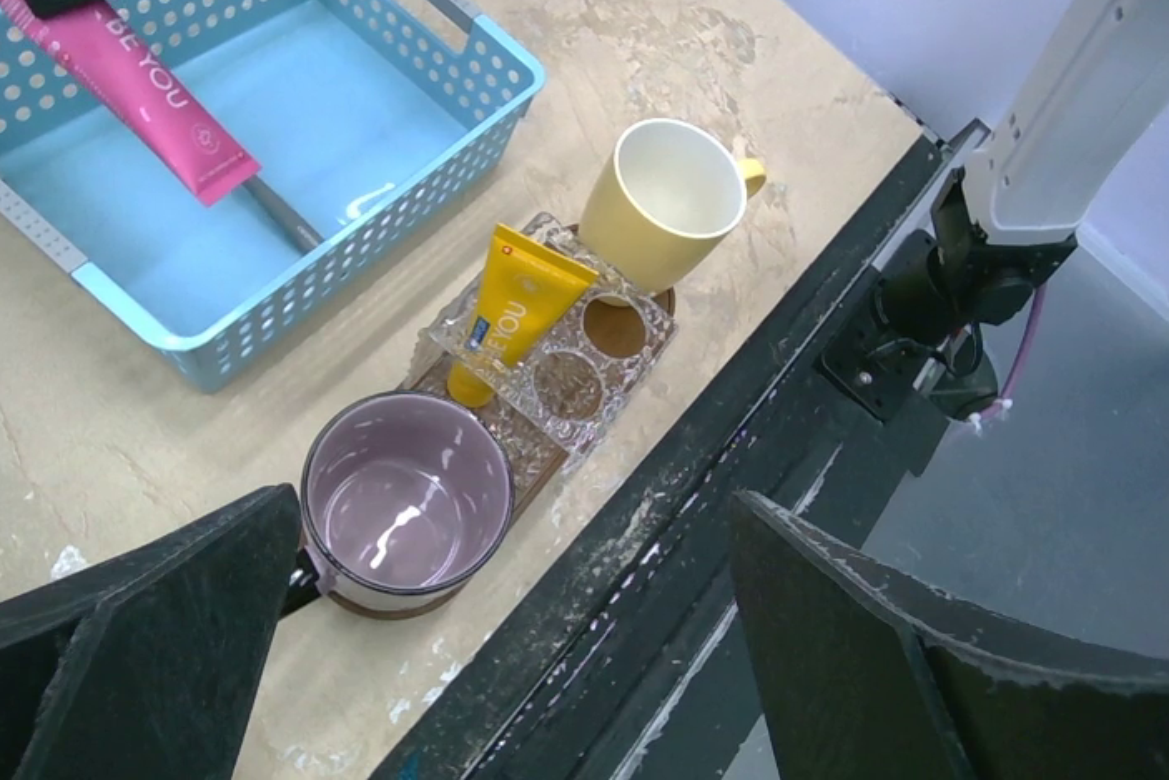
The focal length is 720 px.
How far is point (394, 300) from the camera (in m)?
0.462
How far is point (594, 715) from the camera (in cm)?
39.7
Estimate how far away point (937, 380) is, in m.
0.559
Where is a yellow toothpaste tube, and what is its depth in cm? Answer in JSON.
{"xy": [534, 281], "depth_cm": 30.6}
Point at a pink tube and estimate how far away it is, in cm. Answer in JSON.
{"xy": [88, 39], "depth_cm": 29.7}
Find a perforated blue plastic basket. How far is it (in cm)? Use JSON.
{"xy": [373, 115], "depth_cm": 51.0}
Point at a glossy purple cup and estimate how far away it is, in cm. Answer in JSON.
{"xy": [406, 473], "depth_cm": 38.1}
